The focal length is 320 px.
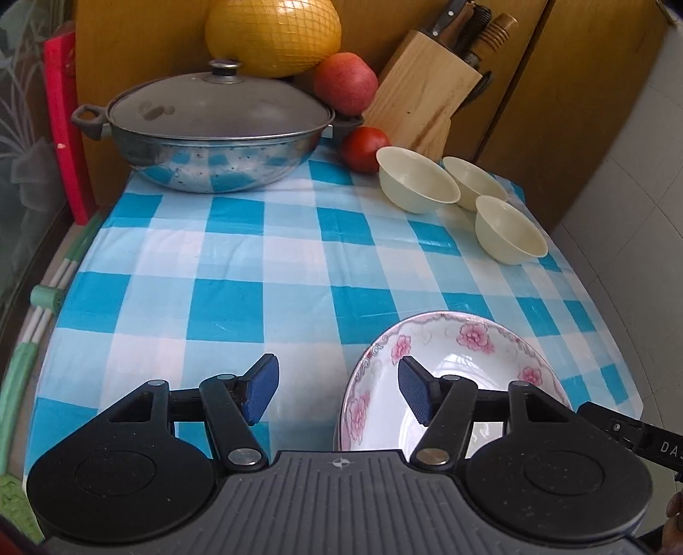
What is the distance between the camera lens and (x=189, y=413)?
9.0 centimetres

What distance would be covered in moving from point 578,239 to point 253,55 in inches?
32.86

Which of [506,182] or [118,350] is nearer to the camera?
[118,350]

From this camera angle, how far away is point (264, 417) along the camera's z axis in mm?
182

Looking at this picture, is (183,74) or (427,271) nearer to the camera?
(427,271)

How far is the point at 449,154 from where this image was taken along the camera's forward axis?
553 mm

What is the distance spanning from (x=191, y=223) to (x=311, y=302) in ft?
0.456

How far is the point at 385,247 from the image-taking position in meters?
0.325

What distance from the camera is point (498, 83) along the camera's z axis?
0.433 m

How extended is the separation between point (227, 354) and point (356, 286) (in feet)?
0.413

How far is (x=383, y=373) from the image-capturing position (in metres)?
0.184

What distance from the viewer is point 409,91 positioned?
0.371 m

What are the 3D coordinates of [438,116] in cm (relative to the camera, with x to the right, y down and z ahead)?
(14.0, -24.7, 39.6)

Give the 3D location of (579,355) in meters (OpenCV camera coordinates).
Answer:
(0.292, 0.081, 0.304)

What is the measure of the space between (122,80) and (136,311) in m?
0.436

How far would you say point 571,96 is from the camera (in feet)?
1.410

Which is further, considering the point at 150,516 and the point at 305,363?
the point at 305,363

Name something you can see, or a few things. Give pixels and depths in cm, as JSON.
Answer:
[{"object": "tomato", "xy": [365, 147], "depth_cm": 38.3}, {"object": "tablecloth", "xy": [239, 264], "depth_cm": 25.7}, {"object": "apple", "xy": [345, 83], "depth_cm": 31.3}, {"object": "lidded steel pot", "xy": [212, 132], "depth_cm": 23.2}, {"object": "netted pomelo", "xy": [272, 34], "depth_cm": 25.0}, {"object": "wooden knife block", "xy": [422, 102], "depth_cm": 38.2}]
